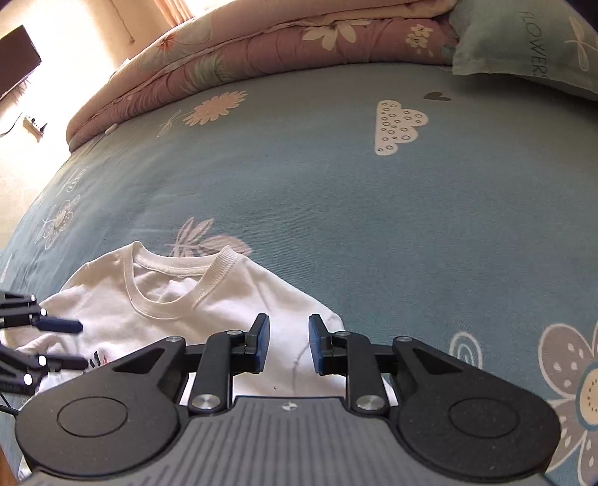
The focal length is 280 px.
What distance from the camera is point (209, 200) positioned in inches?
13.13

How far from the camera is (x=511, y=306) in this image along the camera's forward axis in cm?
15.9

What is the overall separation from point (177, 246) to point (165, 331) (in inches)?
4.11

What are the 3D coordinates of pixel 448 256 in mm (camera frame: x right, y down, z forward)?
(129, 0, 200)

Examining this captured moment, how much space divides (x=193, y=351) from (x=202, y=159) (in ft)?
1.256

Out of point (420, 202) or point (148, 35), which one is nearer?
point (420, 202)

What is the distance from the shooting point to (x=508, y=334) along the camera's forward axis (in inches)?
5.93

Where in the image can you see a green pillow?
(531,45)

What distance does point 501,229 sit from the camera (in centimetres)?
19.4

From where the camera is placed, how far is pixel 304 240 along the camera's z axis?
0.829 ft

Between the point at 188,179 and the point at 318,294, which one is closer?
the point at 318,294

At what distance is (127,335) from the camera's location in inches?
10.01

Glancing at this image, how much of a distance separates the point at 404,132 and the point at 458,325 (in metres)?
0.238

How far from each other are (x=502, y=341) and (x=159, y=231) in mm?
385

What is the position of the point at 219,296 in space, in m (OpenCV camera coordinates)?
(-0.060, 0.035, 0.232)

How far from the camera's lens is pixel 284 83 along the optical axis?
19.66 inches

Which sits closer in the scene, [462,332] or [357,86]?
[462,332]

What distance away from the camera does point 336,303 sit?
210mm

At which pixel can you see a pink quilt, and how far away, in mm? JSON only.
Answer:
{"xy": [262, 49], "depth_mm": 510}
